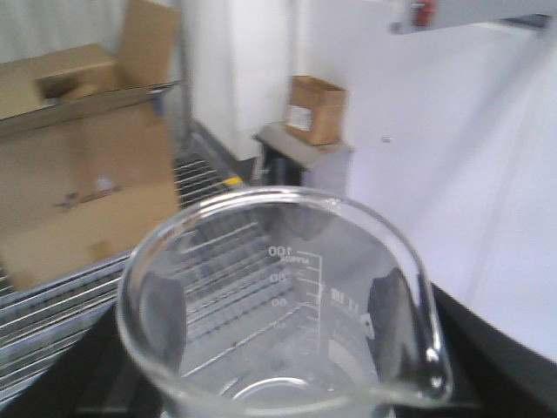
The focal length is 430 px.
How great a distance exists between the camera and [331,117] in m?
1.545

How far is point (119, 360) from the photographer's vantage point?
8.1cm

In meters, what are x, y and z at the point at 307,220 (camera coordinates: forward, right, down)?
(0.115, 0.008, 0.007)

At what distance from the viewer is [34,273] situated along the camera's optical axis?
1218 mm

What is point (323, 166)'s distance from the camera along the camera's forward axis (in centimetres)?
154.4

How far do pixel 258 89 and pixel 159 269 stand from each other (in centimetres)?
180.4

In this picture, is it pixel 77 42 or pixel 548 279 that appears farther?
pixel 77 42

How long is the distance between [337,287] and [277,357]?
2.7 centimetres

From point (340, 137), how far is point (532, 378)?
156.7 cm

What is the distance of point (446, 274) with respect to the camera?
1420 mm

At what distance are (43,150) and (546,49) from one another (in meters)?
1.172

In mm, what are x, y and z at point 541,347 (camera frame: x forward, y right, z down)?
(1128, 687, 399)

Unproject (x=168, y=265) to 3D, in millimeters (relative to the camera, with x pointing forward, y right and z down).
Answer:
(107, -27, 18)

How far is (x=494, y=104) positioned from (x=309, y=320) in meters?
1.121

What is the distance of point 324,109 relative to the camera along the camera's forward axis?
1511 mm

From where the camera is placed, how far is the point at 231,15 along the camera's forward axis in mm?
1655

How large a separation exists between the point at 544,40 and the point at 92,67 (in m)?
1.334

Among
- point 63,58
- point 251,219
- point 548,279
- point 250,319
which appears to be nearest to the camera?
point 251,219

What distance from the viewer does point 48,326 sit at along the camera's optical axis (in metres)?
1.222

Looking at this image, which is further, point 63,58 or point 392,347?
point 63,58

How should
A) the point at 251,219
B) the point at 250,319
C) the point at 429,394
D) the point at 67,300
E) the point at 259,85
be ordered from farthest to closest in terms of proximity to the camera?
the point at 259,85
the point at 67,300
the point at 250,319
the point at 251,219
the point at 429,394

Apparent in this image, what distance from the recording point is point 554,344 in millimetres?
1120
